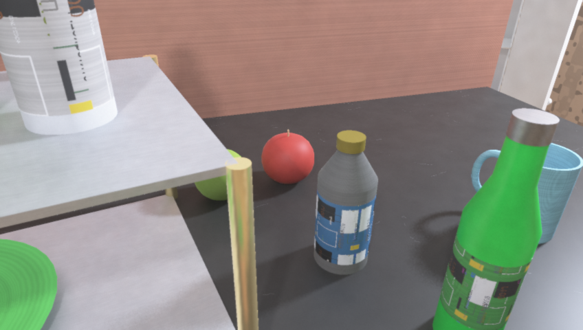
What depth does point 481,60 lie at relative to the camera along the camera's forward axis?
104.3cm

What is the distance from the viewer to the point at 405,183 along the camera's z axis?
646mm

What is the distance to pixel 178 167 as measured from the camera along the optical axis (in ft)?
0.850

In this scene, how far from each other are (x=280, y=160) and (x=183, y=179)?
34.9cm

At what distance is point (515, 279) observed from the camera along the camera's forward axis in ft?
1.071

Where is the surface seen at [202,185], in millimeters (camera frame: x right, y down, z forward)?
(-125, 28, 564)

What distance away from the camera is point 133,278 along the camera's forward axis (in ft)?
1.477

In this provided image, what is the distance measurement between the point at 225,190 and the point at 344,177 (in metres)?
0.210

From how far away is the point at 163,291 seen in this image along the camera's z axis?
0.434 metres

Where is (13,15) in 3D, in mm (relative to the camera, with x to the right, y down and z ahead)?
(-178, -96, 258)

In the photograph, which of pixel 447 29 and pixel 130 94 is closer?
pixel 130 94

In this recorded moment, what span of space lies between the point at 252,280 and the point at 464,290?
0.603 ft

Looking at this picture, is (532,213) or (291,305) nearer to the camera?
(532,213)

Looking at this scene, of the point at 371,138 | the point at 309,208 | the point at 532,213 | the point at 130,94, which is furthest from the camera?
the point at 371,138

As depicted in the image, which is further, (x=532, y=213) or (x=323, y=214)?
(x=323, y=214)

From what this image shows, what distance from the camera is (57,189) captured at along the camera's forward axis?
0.770ft

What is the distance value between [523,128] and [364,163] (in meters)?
0.165

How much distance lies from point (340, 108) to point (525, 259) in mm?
652

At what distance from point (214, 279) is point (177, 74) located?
493 millimetres

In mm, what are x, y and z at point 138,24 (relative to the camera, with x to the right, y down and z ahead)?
(-284, -261, 748)

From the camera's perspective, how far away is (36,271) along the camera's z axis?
441mm

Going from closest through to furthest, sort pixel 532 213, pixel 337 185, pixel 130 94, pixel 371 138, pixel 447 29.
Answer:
1. pixel 532 213
2. pixel 130 94
3. pixel 337 185
4. pixel 371 138
5. pixel 447 29

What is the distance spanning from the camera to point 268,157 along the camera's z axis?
1.990 feet
